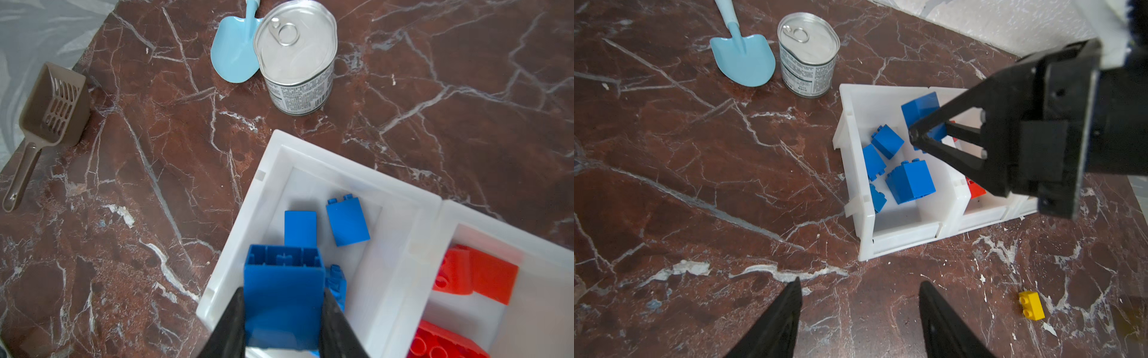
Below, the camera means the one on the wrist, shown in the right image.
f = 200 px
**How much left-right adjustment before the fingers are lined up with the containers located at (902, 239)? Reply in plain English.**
Measured left/right from the fingertips, the containers located at (902, 239) sits 53 millimeters to the right.

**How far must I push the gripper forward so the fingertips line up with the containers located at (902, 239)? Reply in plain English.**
In the pointing direction, the distance still to close between the jaws and the containers located at (902, 239) is 119 millimeters.

